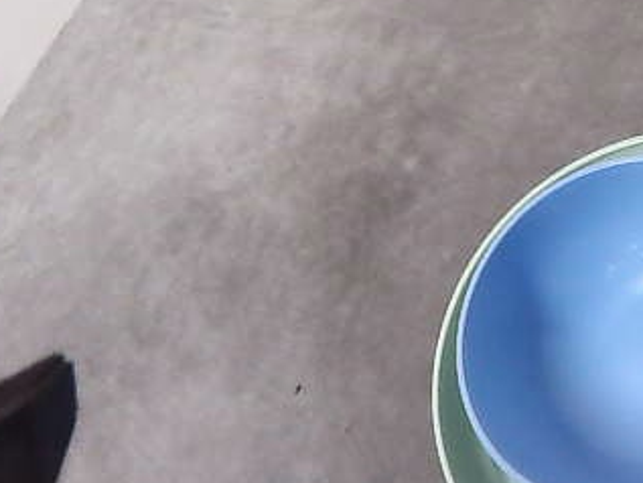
Input: Locate a bowl and estimate the distance from the camera (millimeters).
Output: column 627, row 327, 384 mm
Input: Depth check: which is nearer the camera, the spot at pixel column 335, row 283 or the spot at pixel column 556, row 469?
Output: The spot at pixel column 556, row 469
Input: What is the true 3D distance from the spot at pixel column 145, row 157 to the spot at pixel column 175, row 3?
Output: 155 mm
